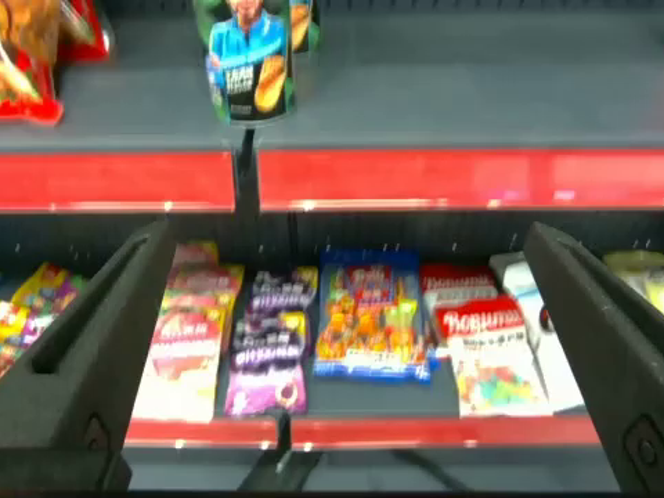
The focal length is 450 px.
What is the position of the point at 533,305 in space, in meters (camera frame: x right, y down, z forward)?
(0.299, 0.084, 0.682)

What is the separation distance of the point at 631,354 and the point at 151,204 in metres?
0.316

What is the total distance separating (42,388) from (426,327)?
0.645 metres

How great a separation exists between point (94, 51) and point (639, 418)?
511mm

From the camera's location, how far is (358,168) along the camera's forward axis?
32.2cm

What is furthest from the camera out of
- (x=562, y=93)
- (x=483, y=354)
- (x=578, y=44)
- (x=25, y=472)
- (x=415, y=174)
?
(x=483, y=354)

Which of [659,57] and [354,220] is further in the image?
[354,220]

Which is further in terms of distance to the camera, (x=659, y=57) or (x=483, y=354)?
(x=483, y=354)

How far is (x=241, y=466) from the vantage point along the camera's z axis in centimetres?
88.5

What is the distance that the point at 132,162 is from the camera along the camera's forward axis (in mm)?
324

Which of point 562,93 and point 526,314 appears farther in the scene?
point 526,314

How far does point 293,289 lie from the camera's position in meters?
0.724

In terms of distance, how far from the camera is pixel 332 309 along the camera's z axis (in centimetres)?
68.3

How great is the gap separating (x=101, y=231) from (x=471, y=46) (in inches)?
24.79

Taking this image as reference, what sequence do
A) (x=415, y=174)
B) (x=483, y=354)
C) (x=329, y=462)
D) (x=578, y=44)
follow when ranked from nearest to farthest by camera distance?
(x=415, y=174) → (x=578, y=44) → (x=483, y=354) → (x=329, y=462)

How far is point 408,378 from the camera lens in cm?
63.2

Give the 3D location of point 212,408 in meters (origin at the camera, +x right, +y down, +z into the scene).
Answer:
(-0.162, 0.216, 0.607)

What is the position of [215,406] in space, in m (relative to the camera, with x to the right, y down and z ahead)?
(-0.159, 0.214, 0.612)

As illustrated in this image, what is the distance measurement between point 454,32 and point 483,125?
0.693ft

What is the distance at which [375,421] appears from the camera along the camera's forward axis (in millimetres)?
606

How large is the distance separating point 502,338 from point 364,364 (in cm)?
20.1

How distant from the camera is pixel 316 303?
2.357ft

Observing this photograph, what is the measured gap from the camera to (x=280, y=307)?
0.706 m
